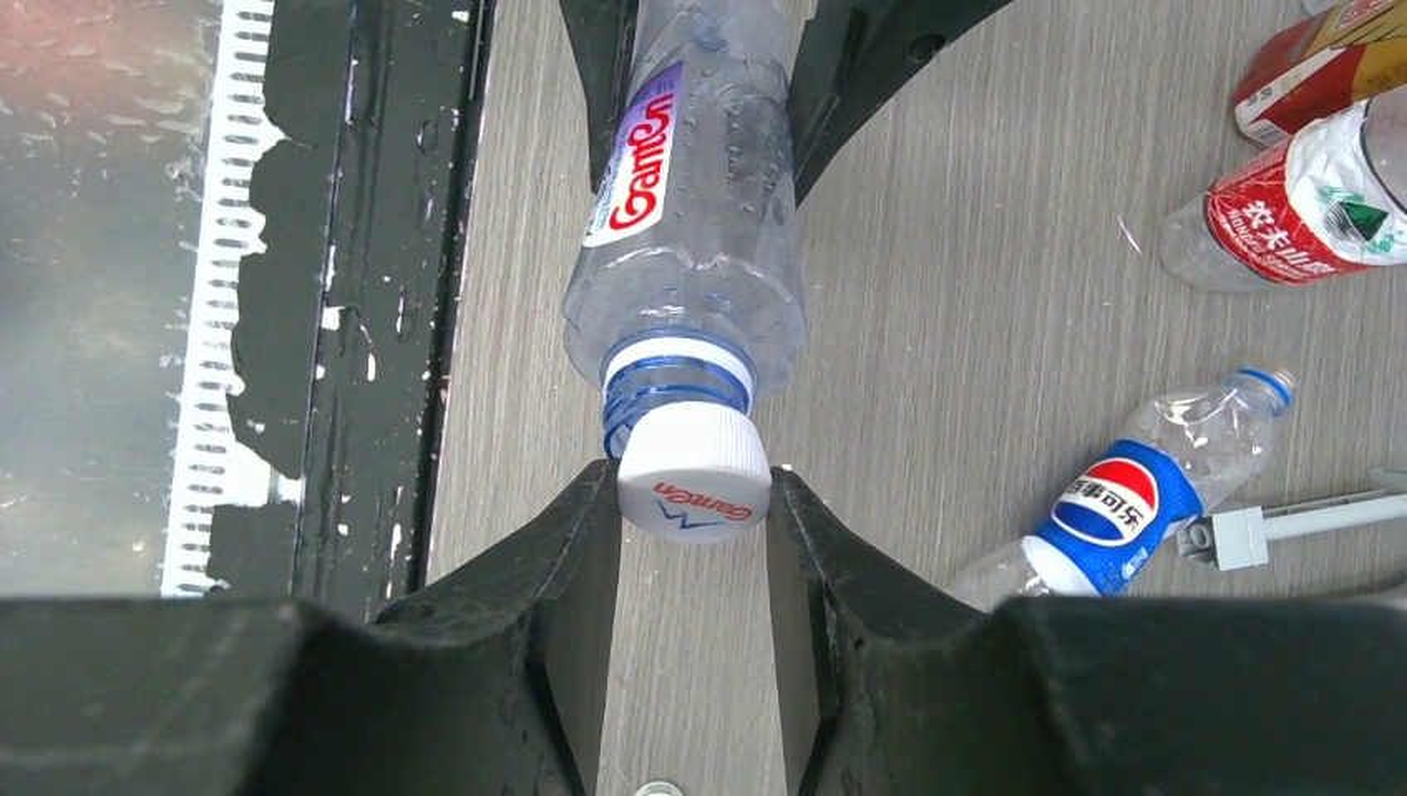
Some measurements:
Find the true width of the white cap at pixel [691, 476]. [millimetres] 27 mm.
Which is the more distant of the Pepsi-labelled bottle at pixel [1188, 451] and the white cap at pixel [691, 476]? The Pepsi-labelled bottle.
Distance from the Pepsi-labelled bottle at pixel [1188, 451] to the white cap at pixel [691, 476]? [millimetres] 355 mm.
